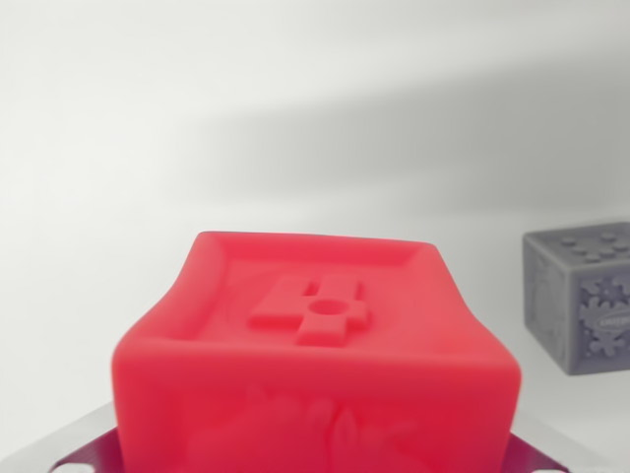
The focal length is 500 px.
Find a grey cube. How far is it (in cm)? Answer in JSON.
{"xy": [583, 296], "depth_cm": 21.9}
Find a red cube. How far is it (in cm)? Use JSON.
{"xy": [315, 365], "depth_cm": 6.7}
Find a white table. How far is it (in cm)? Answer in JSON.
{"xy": [197, 118], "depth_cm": 24.7}
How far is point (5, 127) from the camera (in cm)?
25.0
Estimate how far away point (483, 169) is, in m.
0.254
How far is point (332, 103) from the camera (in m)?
0.245
